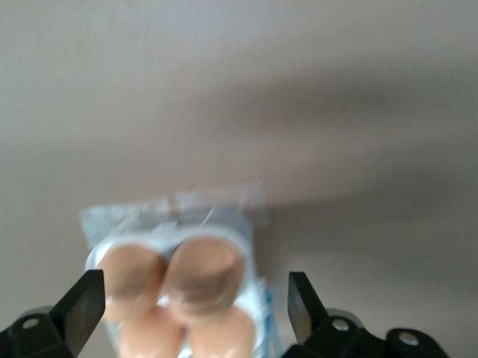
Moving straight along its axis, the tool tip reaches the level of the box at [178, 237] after 0.014 metres.
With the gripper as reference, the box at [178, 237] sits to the left.
